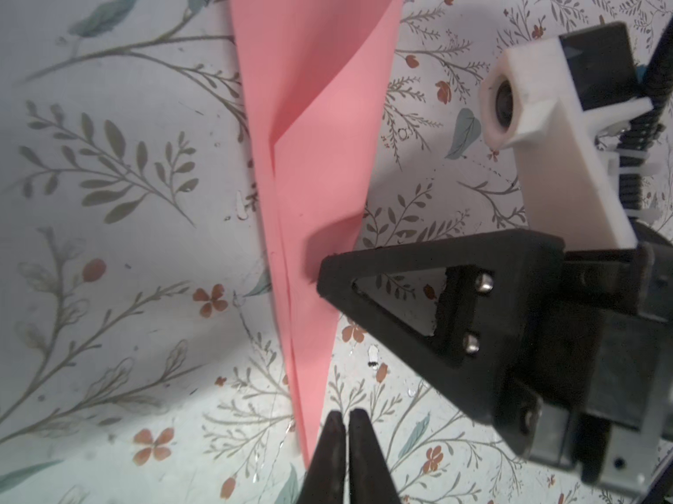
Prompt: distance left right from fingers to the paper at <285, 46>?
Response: 0.025m to the left

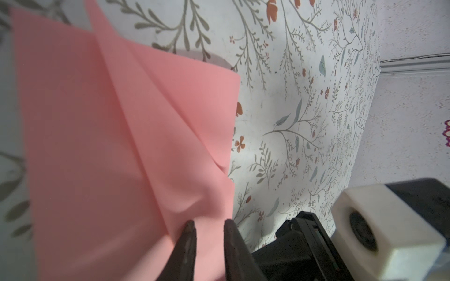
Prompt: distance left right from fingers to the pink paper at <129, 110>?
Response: 0.034m to the left

